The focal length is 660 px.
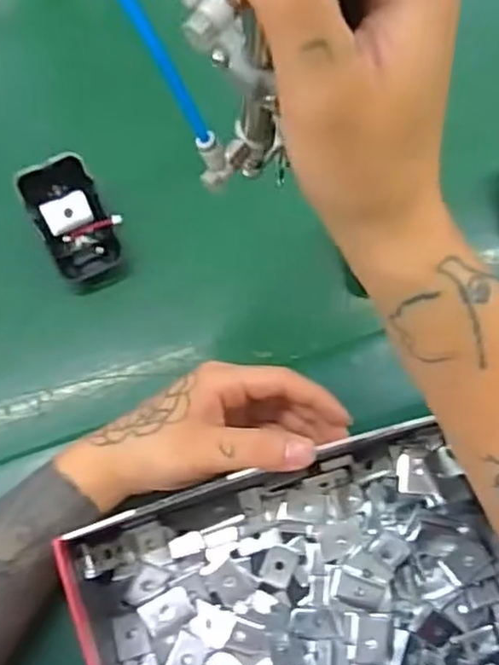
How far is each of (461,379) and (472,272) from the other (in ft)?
0.146

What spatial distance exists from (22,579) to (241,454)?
0.139 meters

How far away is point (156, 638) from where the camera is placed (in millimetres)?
364

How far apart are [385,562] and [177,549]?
127 mm

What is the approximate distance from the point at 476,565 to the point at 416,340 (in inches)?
7.20

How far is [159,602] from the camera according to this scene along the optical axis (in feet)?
1.223

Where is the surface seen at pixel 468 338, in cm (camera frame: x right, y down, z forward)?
(8.8, 0.3, 26.5)

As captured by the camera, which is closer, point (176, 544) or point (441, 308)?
point (441, 308)

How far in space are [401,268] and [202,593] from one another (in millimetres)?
238

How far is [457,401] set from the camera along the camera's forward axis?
28.3 centimetres

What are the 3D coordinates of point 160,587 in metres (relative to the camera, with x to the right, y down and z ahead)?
(-0.053, 0.152, 0.379)

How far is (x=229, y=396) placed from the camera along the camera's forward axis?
1.202 ft

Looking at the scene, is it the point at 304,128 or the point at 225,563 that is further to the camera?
the point at 225,563

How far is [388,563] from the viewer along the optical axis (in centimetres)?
38.1

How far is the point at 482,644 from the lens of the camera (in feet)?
1.285

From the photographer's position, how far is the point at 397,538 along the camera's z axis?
1.259ft

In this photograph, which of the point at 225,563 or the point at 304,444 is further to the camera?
the point at 225,563

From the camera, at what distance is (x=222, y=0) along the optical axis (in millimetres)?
204

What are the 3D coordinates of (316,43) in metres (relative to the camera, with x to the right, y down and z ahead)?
(0.019, -0.076, 0.199)

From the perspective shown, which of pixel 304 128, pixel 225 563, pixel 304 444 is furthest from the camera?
pixel 225 563

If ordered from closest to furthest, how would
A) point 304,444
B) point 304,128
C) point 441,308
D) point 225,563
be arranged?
1. point 304,128
2. point 441,308
3. point 304,444
4. point 225,563

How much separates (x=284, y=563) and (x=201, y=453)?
10.7cm

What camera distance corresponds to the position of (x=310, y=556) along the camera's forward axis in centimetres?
39.7
